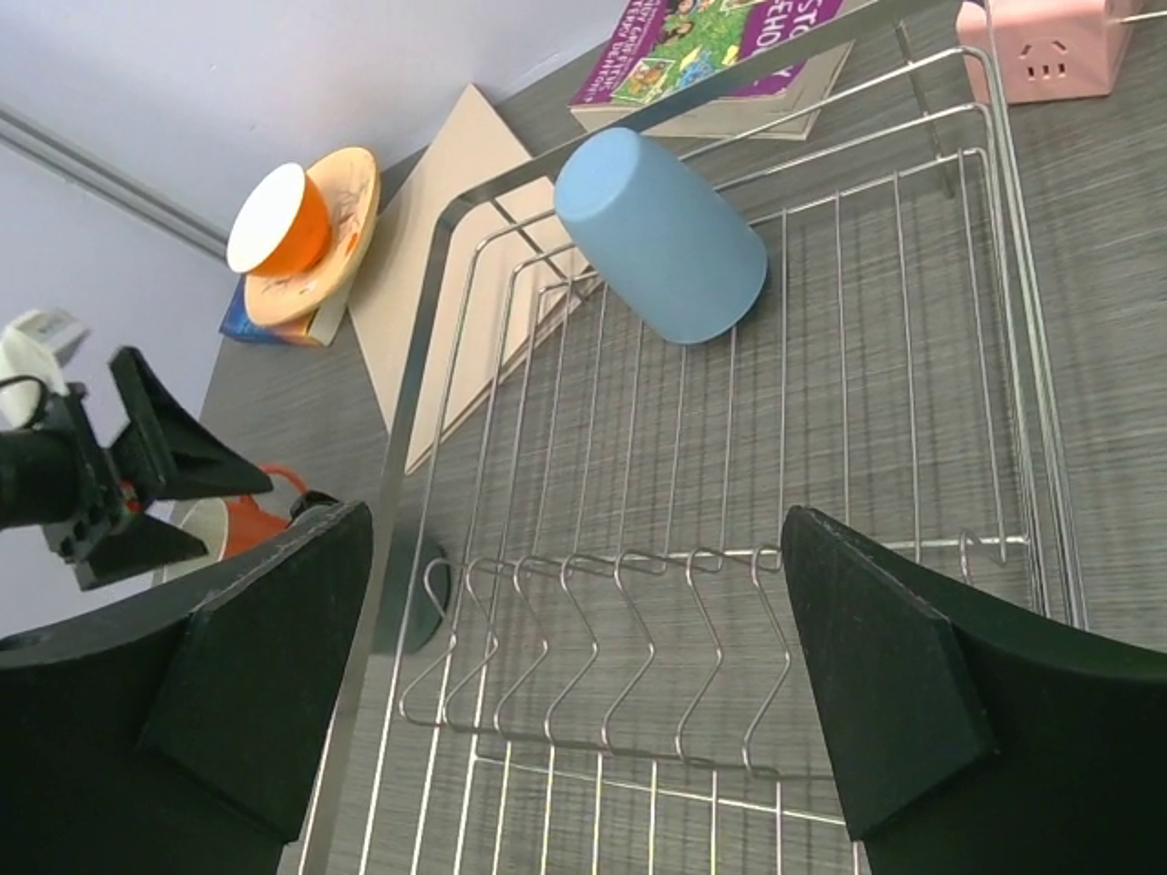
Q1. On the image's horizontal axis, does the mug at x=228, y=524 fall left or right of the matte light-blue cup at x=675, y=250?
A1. left

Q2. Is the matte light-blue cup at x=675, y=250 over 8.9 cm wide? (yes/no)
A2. no

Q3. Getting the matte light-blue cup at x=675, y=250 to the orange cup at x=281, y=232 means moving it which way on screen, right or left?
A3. left

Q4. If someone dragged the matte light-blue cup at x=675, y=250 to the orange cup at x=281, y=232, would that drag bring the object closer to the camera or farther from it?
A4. farther

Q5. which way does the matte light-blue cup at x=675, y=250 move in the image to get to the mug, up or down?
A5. down

